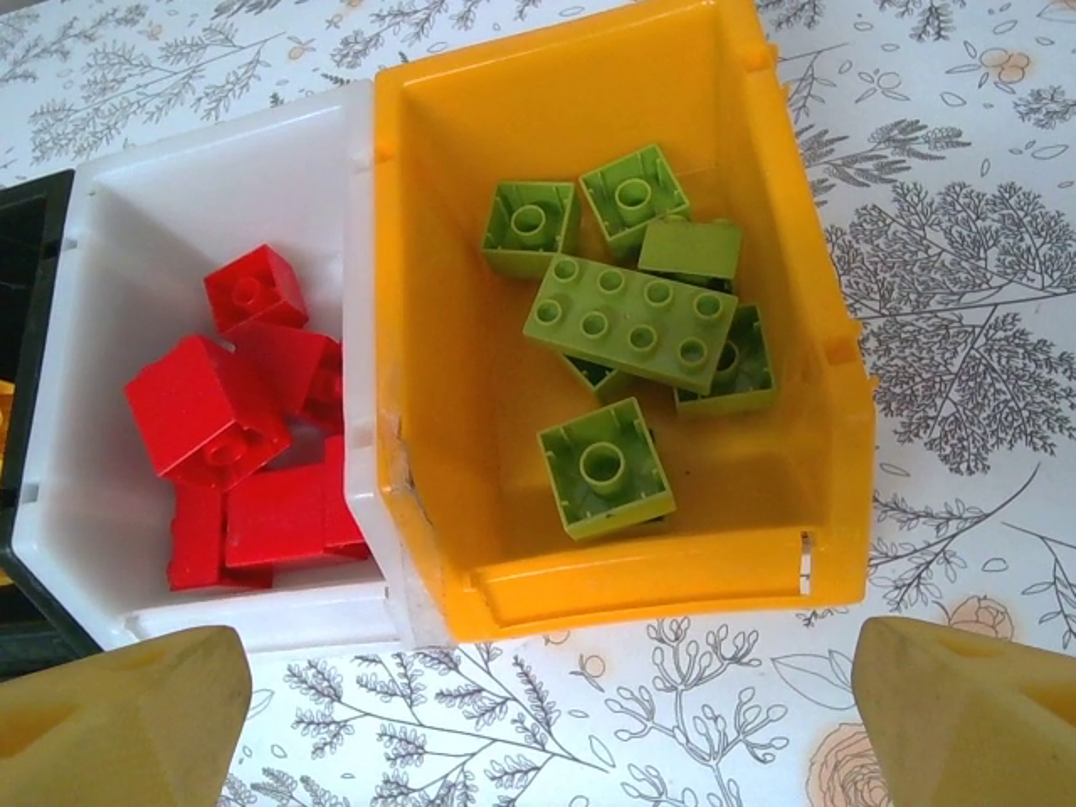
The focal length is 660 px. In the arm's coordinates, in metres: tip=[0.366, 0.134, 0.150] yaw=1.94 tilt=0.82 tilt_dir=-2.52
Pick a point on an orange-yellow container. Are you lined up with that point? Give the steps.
Orange-yellow container: at (639, 574)
Going straight down, the gripper lands at: (656, 645)
Error right in the image ~ 0.002 m
Error up in the image ~ 0.020 m
Image right, in the arm's axes = (cos(yaw), sin(yaw)) = (cos(1.94), sin(1.94)) = (-0.361, 0.933)
Image up, in the arm's axes = (-sin(yaw), cos(yaw)) = (-0.933, -0.361)
Move = error right * image right + error up * image up = 0.002 * (-0.361, 0.933) + 0.020 * (-0.933, -0.361) = (-0.019, -0.005) m
Target = tip + move = (0.366, 0.134) + (-0.019, -0.005) = (0.347, 0.129) m
Length of the move = sqrt((-0.019)**2 + (-0.005)**2) = 0.01965 m
Lined up (within 0.02 m)? 0.01965 < 0.02, so yes
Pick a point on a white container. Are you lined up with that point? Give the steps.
White container: at (221, 187)
Going straight down, the gripper lands at: (656, 645)
Error right in the image ~ -0.140 m
Error up in the image ~ 0.162 m
Image right, in the arm's axes = (cos(yaw), sin(yaw)) = (cos(1.94), sin(1.94)) = (-0.361, 0.933)
Image up, in the arm's axes = (-sin(yaw), cos(yaw)) = (-0.933, -0.361)
Move = error right * image right + error up * image up = -0.140 * (-0.361, 0.933) + 0.162 * (-0.933, -0.361) = (-0.101, -0.189) m
Target = tip + move = (0.366, 0.134) + (-0.101, -0.189) = (0.265, -0.055) m
Length of the move = sqrt((-0.101)**2 + (-0.189)**2) = 0.214 m
Lined up (within 0.02 m)? 0.214 >= 0.02, so no
